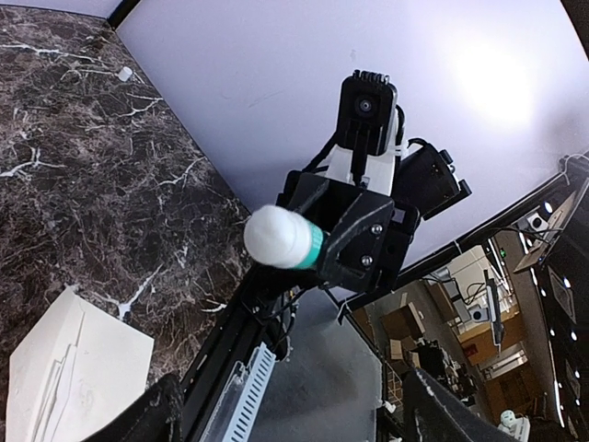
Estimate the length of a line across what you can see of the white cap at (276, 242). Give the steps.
True span ≈ 2.2 cm
Edge pixels: (269, 264), (287, 210)
Span in pixels = √((287 − 269)² + (264 − 210)²) = 57 px
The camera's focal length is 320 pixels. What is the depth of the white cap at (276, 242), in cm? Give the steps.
Distance from the camera = focal length × true span / span in pixels = 320 × 2.2 / 57 = 12.4 cm
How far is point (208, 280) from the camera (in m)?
0.486
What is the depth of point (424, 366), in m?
3.054
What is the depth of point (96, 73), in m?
0.485
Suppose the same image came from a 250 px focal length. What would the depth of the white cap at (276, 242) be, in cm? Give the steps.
Distance from the camera = focal length × true span / span in pixels = 250 × 2.2 / 57 = 9.6 cm
